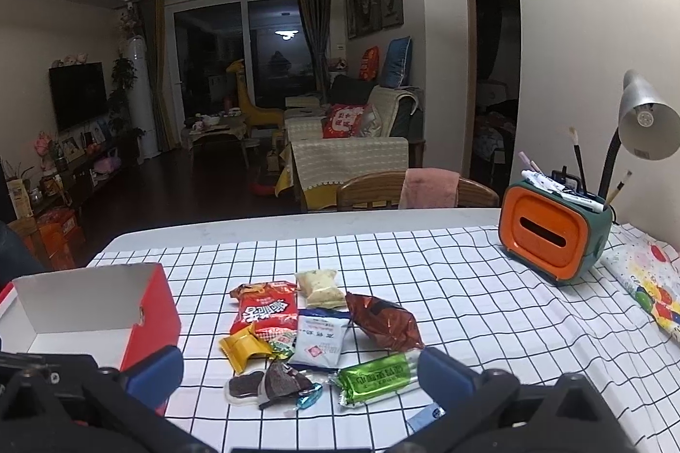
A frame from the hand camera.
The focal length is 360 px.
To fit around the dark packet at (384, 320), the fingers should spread 5.0cm.
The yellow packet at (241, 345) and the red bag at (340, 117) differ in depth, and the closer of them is the yellow packet.
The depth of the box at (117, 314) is 48.8cm.
